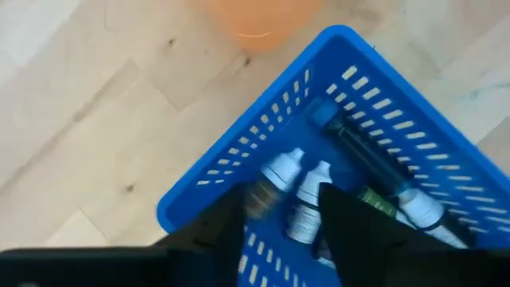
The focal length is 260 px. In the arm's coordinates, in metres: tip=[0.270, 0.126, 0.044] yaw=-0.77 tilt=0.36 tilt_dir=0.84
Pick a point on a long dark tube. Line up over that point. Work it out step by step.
Long dark tube: pixel (362, 155)
Spot straight below the gripper: (275, 180)
Offset right in the picture ≈ 0.050 m
Offset up in the picture ≈ 0.015 m
Picture right, in the arm's axes = (cos(yaw), sin(yaw)) = (cos(-0.77), sin(-0.77)) = (0.718, -0.696)
Picture up, in the arm's axes = (-sin(yaw), cos(yaw)) = (0.696, 0.718)
Move = offset right × picture right + offset up × picture up = 0.050 × (0.718, -0.696) + 0.015 × (0.696, 0.718) = (0.046, -0.024) m
New position = tip + move = (0.270, 0.126) + (0.046, -0.024) = (0.316, 0.102) m
Distance to move = √(0.046² + (-0.024)²) = 0.052 m
Lined up to begin with (within 0.02 m)? 0.052 ≥ 0.02, so no
